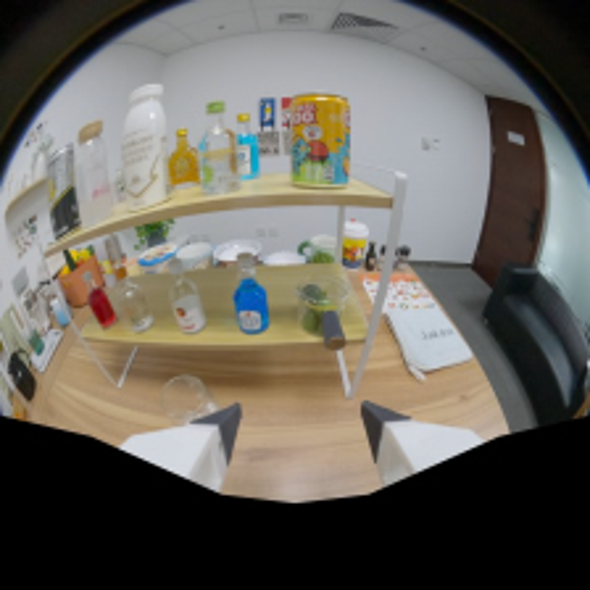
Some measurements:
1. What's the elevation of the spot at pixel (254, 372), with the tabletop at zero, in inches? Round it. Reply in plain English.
Measured up from the tabletop, the spot at pixel (254, 372) is at 0 in.
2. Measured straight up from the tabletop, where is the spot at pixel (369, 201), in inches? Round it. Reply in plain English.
The spot at pixel (369, 201) is 13 in above the tabletop.
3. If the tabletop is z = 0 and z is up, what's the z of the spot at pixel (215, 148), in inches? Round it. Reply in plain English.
Measured up from the tabletop, the spot at pixel (215, 148) is at 15 in.
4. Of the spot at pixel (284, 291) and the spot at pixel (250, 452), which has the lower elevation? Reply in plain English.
Of the spot at pixel (284, 291) and the spot at pixel (250, 452), the spot at pixel (250, 452) is lower.
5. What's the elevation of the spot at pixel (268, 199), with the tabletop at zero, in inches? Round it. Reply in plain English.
The spot at pixel (268, 199) is 13 in above the tabletop.
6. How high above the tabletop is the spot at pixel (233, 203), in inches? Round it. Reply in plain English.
The spot at pixel (233, 203) is 13 in above the tabletop.
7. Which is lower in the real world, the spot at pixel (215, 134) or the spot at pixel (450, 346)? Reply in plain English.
Of the spot at pixel (215, 134) and the spot at pixel (450, 346), the spot at pixel (450, 346) is lower.
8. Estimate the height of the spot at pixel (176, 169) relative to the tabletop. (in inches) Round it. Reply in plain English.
Measured up from the tabletop, the spot at pixel (176, 169) is at 14 in.
